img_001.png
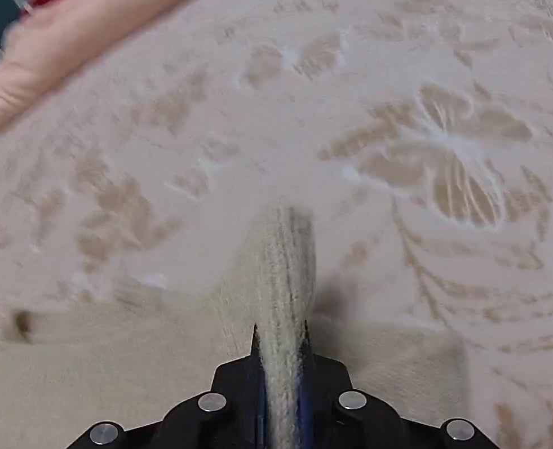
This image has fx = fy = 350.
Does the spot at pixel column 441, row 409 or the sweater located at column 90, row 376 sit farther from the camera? the sweater located at column 90, row 376
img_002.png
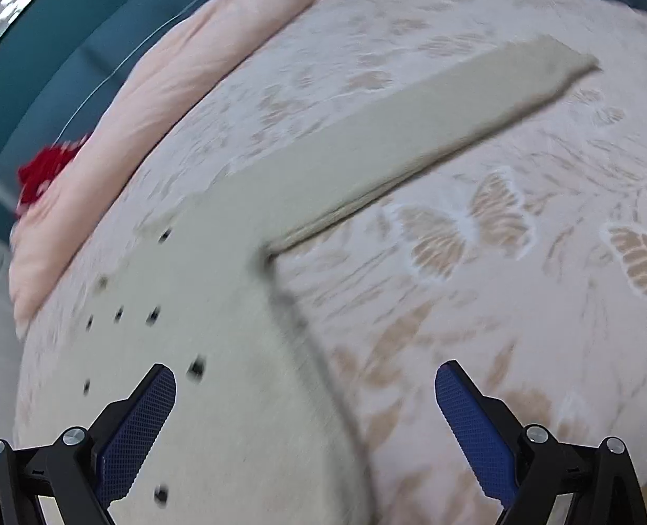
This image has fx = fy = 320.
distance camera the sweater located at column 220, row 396 23.4 cm
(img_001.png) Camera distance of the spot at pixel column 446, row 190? 19.1 cm
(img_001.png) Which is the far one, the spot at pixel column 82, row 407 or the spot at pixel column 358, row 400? the spot at pixel column 82, row 407
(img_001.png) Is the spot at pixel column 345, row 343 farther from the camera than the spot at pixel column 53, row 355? no
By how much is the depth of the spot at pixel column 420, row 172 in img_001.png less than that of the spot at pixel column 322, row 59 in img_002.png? 32.7 cm
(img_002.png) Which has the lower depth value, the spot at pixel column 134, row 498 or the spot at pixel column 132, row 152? the spot at pixel column 134, row 498
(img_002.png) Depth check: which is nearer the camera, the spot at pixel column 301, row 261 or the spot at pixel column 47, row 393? the spot at pixel column 301, row 261
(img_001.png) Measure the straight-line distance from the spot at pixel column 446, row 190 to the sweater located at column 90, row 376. 25.7 cm
